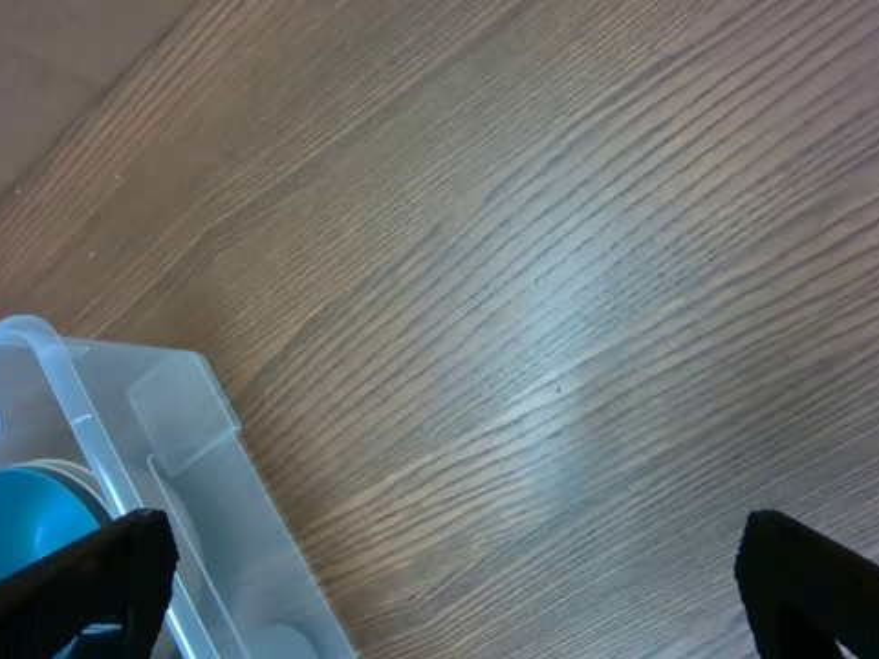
(1) Give the lateral move that would center the gripper on the container near (112, 405).
Solution: 18.8 centimeters left
(2) How far is the container near (112, 405) beyond where the jaws currently end, along the gripper axis?
Solution: 20.9 centimeters
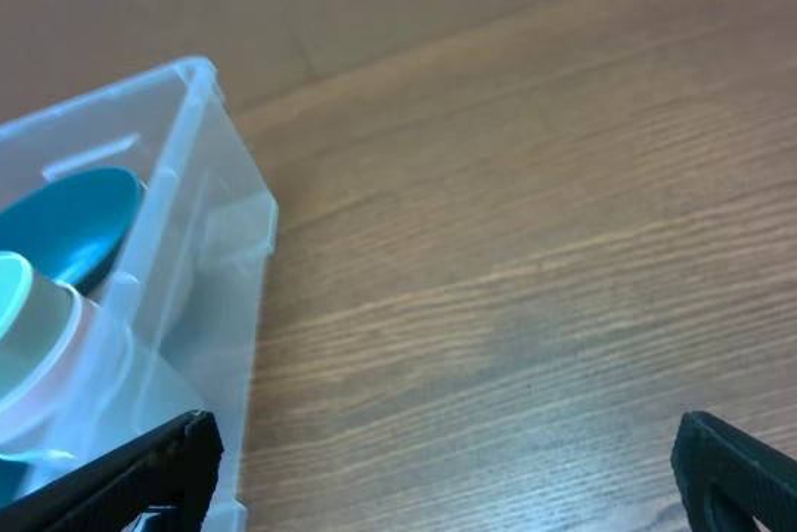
(3) Give the lateral move that would center the gripper on the container near (151, 126).
Solution: 23.8 centimeters left
(4) How far is the container near (151, 126) beyond where the jaws currently end, along the gripper axis?
Solution: 32.6 centimeters
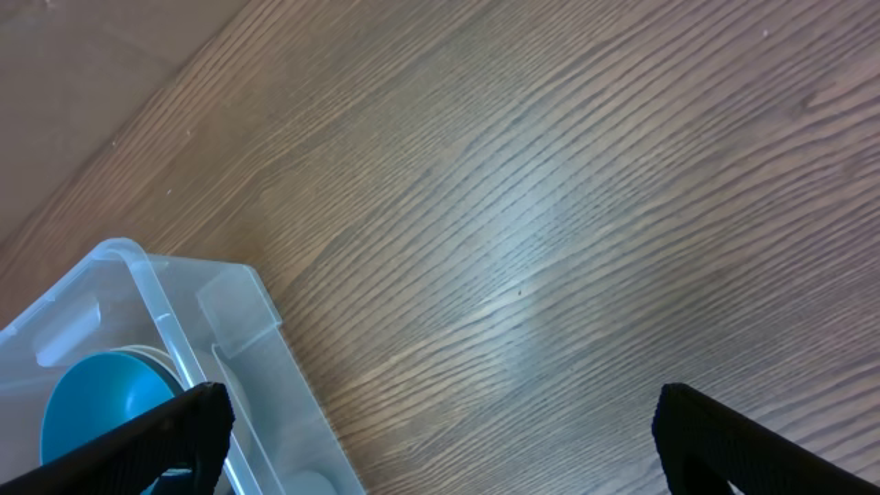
(5) Give the lateral move that would center the gripper on the container near (129, 307).
Solution: 25.6 centimeters left
(6) How far is the container near (129, 307) beyond where the jaws currently end, along the gripper axis?
Solution: 23.9 centimeters
